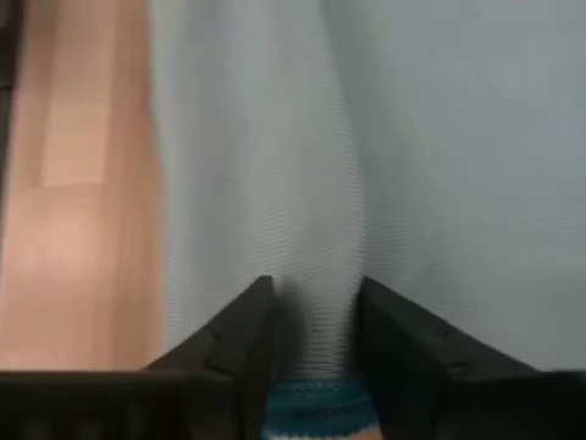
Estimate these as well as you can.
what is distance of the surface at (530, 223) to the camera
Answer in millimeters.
107 millimeters.
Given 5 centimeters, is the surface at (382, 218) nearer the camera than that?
No.
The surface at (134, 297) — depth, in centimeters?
14 centimeters.
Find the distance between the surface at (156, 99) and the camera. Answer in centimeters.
15 centimeters.
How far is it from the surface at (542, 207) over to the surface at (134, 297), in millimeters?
131 millimeters.
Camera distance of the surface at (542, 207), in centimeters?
11 centimeters.
